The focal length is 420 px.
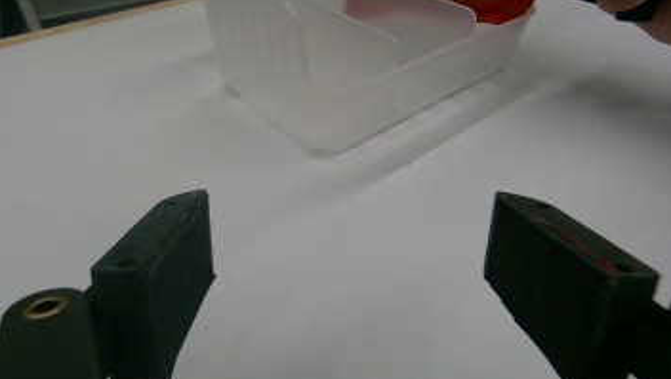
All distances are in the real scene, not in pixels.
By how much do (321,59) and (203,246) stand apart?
0.760 ft

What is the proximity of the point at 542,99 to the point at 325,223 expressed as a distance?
217mm

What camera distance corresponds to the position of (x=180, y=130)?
10.66 inches

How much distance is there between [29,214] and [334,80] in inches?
8.06

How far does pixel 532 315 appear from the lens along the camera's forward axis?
0.286 feet

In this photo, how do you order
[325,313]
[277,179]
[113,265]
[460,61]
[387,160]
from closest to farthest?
1. [113,265]
2. [325,313]
3. [277,179]
4. [387,160]
5. [460,61]

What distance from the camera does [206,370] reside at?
16.0cm

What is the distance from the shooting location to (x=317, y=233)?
21.5 centimetres

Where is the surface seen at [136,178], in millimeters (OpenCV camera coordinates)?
(-117, -7, 235)

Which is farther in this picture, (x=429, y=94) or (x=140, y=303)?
(x=429, y=94)

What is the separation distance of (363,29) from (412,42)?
0.085 m

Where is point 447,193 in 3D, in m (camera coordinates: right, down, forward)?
(0.064, 0.002, 0.246)

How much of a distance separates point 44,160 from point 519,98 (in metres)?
0.337

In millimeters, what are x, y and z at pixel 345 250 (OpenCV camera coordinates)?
(5, 31, 209)

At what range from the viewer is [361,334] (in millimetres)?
177

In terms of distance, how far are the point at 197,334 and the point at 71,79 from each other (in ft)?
0.823

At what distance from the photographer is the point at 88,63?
329mm

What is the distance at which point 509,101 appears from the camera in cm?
32.6

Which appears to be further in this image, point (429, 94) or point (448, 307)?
point (429, 94)

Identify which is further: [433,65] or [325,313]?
[433,65]

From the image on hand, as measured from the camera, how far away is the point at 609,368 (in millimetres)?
73

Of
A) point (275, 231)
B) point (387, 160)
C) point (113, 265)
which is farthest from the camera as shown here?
point (387, 160)

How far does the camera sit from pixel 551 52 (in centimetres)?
39.8
